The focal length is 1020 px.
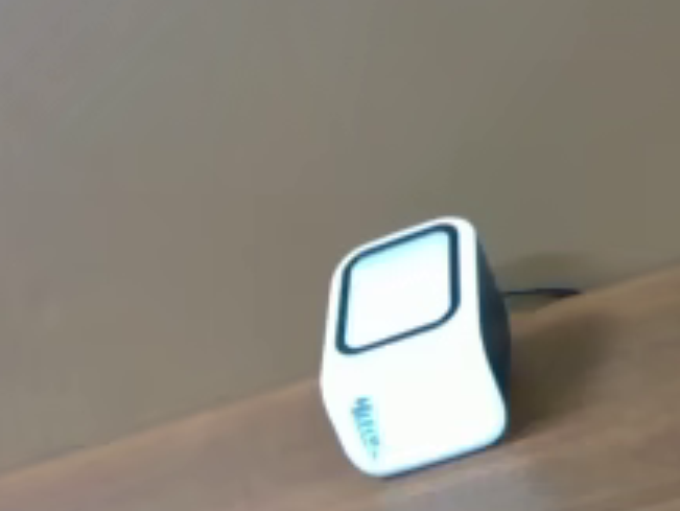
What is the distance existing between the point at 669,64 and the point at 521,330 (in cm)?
18.4

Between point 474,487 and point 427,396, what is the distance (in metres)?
0.05

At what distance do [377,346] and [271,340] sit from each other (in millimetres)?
189

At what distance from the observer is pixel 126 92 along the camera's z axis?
2.168 feet

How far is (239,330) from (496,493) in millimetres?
282

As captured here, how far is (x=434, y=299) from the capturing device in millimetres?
539

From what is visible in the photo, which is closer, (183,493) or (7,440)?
(183,493)

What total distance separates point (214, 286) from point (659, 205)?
29.6 cm

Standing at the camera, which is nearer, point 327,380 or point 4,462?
point 327,380

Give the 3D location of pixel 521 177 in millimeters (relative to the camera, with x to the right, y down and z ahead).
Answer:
(110, -48, 613)

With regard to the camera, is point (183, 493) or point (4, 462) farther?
point (4, 462)

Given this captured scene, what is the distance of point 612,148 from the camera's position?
1.934 ft

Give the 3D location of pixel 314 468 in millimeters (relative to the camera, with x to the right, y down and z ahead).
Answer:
(-12, 121, 588)

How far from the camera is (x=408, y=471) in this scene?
1.748 feet

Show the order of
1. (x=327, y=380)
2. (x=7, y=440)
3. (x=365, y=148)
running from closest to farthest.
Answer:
(x=327, y=380) < (x=365, y=148) < (x=7, y=440)

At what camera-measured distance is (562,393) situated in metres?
0.53

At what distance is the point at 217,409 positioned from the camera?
2.414 feet

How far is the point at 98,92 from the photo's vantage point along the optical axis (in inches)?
26.22

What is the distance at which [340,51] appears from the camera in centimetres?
61.2

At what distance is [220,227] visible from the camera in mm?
684

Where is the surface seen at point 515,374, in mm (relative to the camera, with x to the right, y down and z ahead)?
(100, 68, 574)

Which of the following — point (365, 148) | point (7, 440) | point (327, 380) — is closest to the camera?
point (327, 380)

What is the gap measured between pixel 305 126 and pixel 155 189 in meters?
0.11
